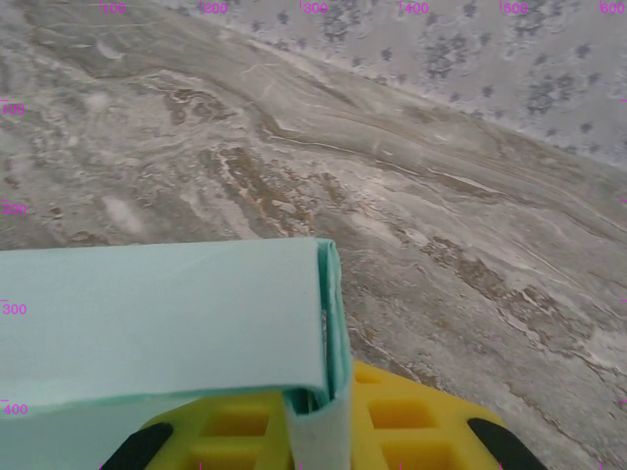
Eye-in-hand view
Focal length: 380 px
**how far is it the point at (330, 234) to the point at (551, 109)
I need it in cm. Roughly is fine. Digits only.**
32

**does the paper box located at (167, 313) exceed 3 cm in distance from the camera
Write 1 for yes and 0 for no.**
1

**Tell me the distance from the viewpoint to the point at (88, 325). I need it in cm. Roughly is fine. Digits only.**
5

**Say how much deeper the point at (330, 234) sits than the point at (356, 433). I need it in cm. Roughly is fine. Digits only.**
19

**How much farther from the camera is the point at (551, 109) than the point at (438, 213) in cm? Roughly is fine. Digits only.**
12

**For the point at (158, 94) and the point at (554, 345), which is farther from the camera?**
point at (158, 94)

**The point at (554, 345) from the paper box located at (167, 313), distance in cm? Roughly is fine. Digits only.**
25

